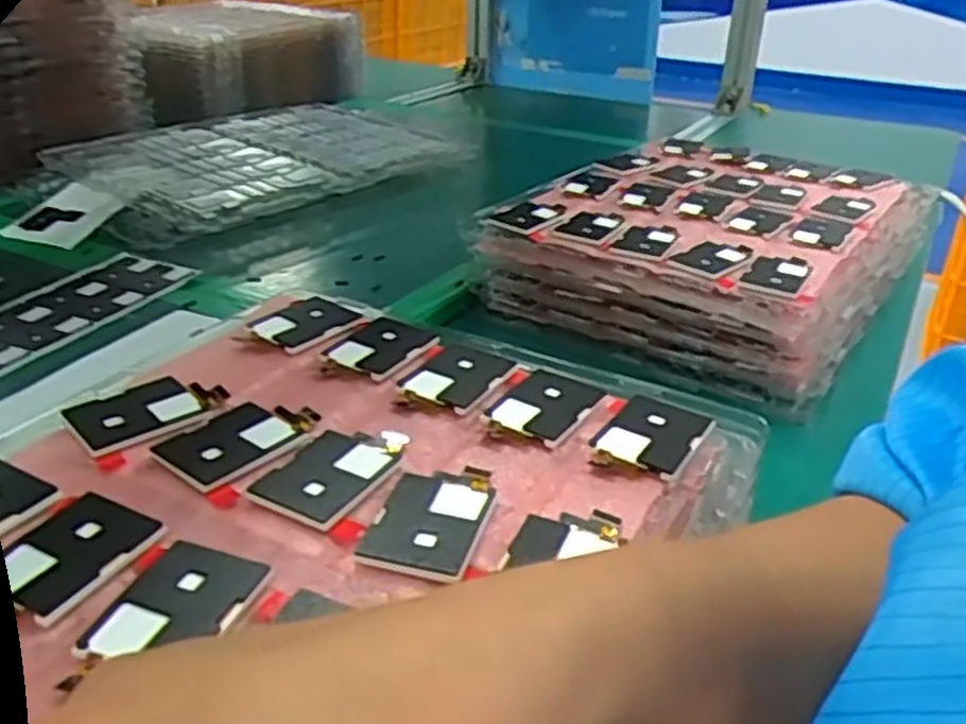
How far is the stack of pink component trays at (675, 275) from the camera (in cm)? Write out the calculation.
Edge pixels: (477, 214), (873, 316)
Real size ≈ 32.2 cm
Size in pixels = sqrt((873 - 477)^2 + (316 - 214)^2) = 409 px
Focal length ≈ 850 px
Depth = focal length * real size / size in pixels = 850 * 32.2 / 409 = 66.9 cm
